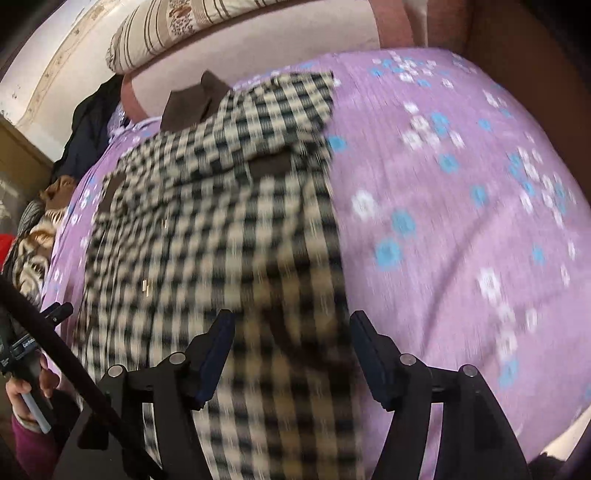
pixel (211, 93) camera depth: 0.320 m
farther target (pixel (289, 178), pixel (118, 374)): pixel (289, 178)
deeper of pixel (320, 79) and pixel (290, 410): pixel (320, 79)
pixel (311, 448) depth (from camera): 0.113 m
pixel (154, 163) z-depth: 0.291 m
real distance pixel (289, 178) to pixel (311, 448): 0.242 m
range pixel (211, 93) to pixel (154, 163): 0.170 m
real distance pixel (290, 410) to pixel (118, 374): 0.117 m
